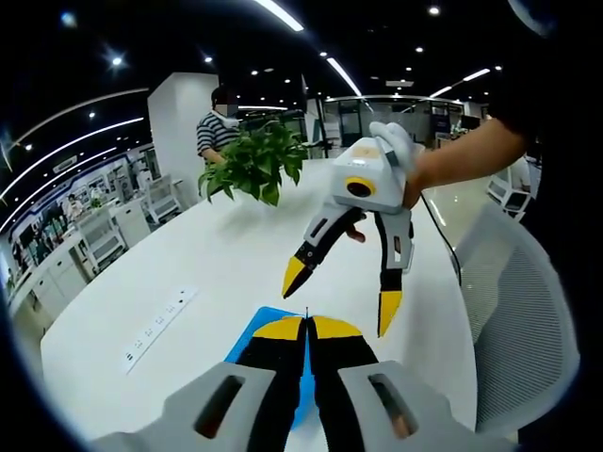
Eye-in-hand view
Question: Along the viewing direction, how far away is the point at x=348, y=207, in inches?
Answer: 9 in.

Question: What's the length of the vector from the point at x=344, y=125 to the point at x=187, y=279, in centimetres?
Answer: 593 cm.

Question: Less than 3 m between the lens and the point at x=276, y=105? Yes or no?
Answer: No.

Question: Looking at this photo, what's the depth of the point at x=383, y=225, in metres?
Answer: 0.20 m.

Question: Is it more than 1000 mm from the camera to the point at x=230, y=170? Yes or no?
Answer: No.

